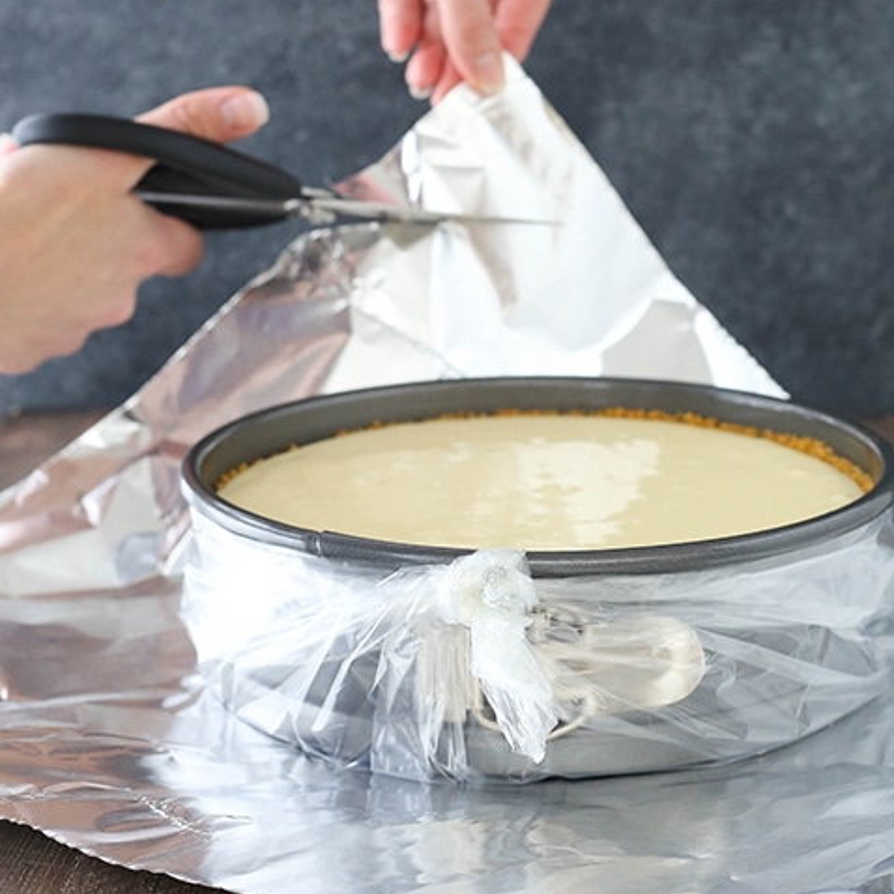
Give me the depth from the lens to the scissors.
96.6 centimetres.

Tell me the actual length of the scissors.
20.1 centimetres.

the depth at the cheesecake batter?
86.3 centimetres.

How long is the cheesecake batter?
21.6 centimetres.

